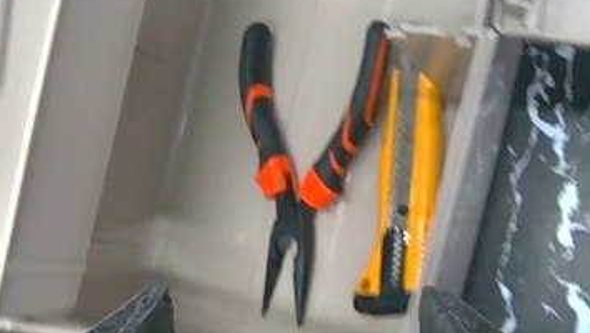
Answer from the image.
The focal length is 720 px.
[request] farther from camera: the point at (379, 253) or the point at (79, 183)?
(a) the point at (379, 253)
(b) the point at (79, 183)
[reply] a
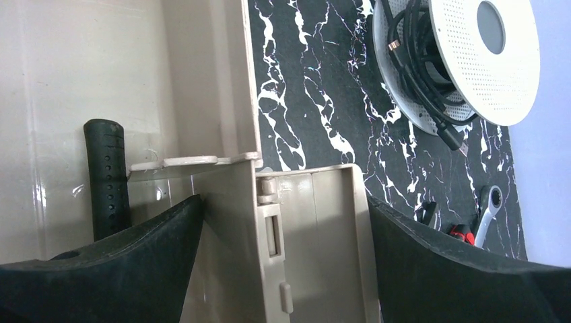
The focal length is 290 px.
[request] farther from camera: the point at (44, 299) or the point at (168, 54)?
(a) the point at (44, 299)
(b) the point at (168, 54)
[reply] b
